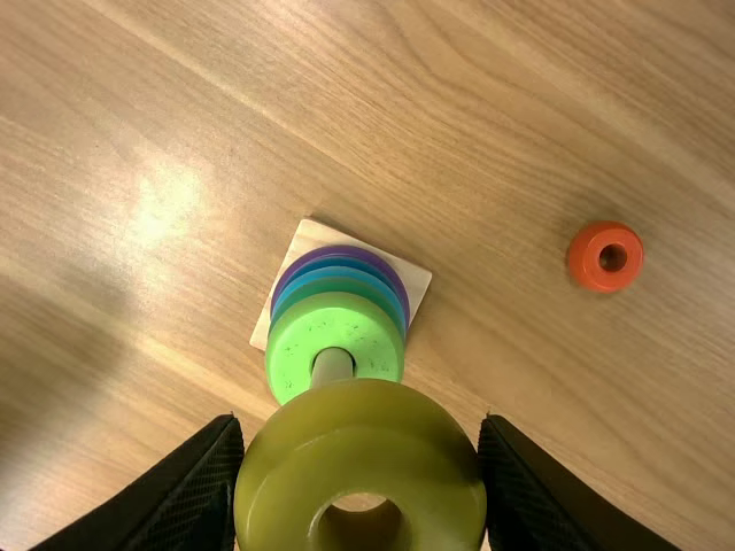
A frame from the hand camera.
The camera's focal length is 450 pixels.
true distance the spot at column 709, row 203 to the wooden peg located at column 331, row 367	27.8 cm
distance the spot at column 590, row 200 to the spot at column 177, row 509	28.6 cm
the spot at column 712, row 149 z-depth	27.6 cm
the wooden peg located at column 331, row 367 depth value	15.2 cm
dist the spot at column 245, row 214 to the spot at column 712, row 149	29.4 cm
camera-nearest of the spot at column 177, row 509 and the spot at column 270, row 311	the spot at column 177, row 509
the spot at column 159, row 320 depth from viewpoint	28.0 cm
